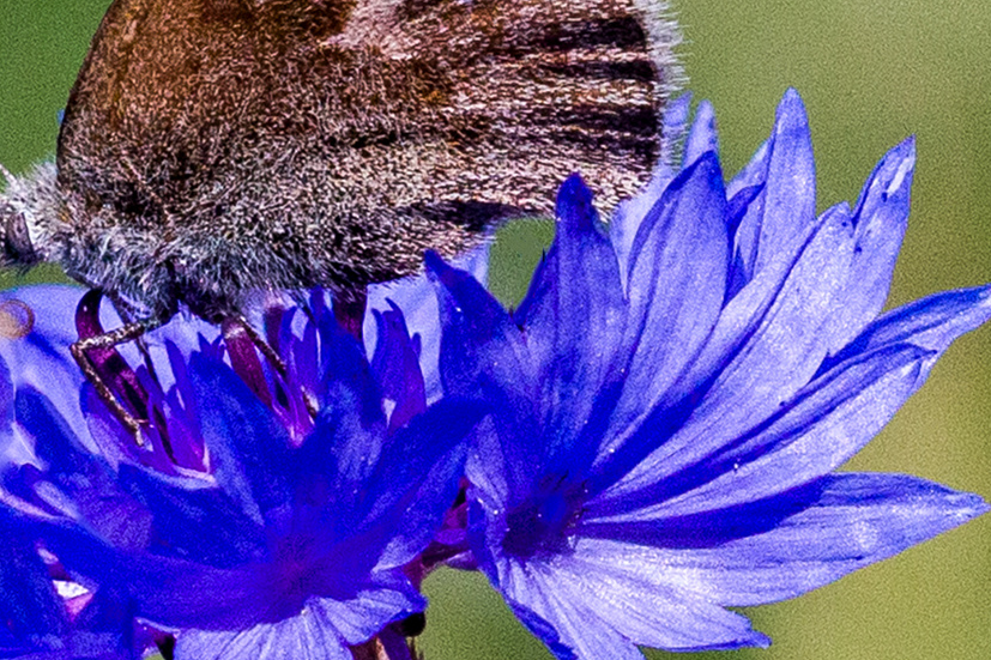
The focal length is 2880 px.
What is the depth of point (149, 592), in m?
0.065
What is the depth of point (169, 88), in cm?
8.2
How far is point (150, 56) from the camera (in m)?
0.082
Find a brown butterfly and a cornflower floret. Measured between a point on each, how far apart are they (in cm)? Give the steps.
Brown butterfly: pixel (357, 42), depth ≈ 8.2 cm
Cornflower floret: pixel (699, 403), depth ≈ 7.0 cm
Difference in the image plane ≈ 1.3 cm
Depth difference = 8.2 - 7.0 = 1.2 cm
Distance = √(difference in the image plane² + depth difference²) = √(1.3² + 1.2²) = 1.8 cm
